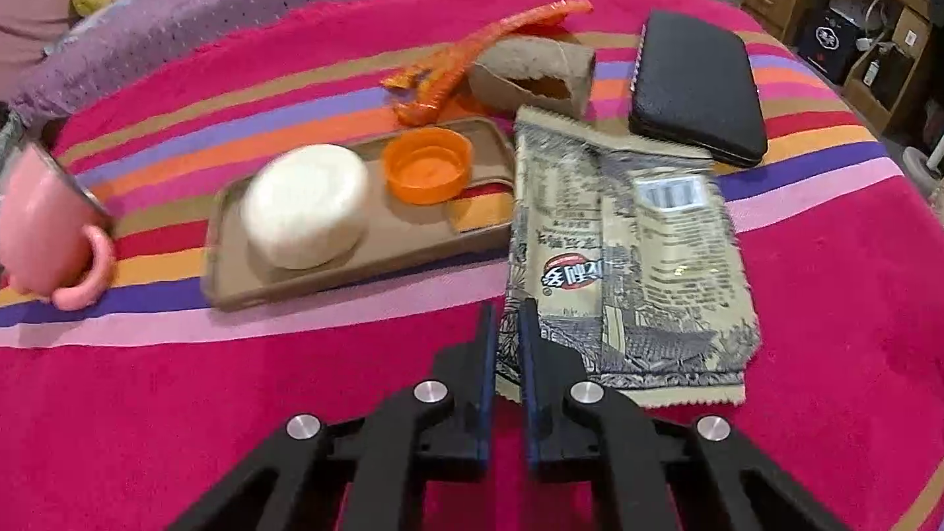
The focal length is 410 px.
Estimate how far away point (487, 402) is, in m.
0.078
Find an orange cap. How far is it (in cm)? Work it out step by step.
Pixel: (427, 163)
Edges: (383, 170), (473, 162)
Size in pixels = √((473 − 383)² + (170 − 162)²) = 90 px
Real size ≈ 4.0 cm
Depth = focal length × real size ÷ size in pixels = 410 × 4.0 ÷ 90 = 18.2 cm
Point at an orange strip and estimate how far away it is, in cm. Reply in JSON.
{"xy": [450, 75], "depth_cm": 18.8}
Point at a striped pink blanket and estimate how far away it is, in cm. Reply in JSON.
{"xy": [242, 440], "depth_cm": 10.2}
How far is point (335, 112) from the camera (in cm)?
20.8
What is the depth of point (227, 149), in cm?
19.2
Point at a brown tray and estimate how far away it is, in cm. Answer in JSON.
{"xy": [349, 270], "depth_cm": 14.5}
